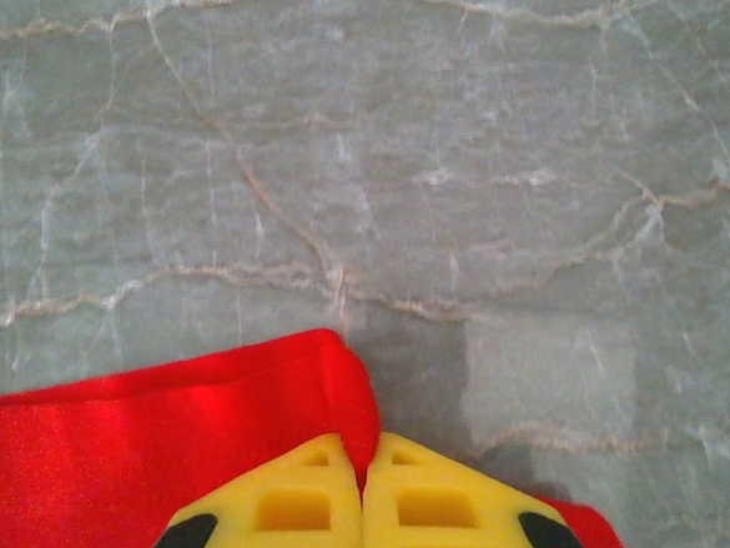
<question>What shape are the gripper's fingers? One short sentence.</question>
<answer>The fingers are wedge-shaped, tapering toward their tips.</answer>
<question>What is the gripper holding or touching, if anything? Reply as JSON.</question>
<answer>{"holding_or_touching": "red cloth"}</answer>
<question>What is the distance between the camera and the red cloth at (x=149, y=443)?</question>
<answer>0.099m</answer>
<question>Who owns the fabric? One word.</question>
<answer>Unknown</answer>
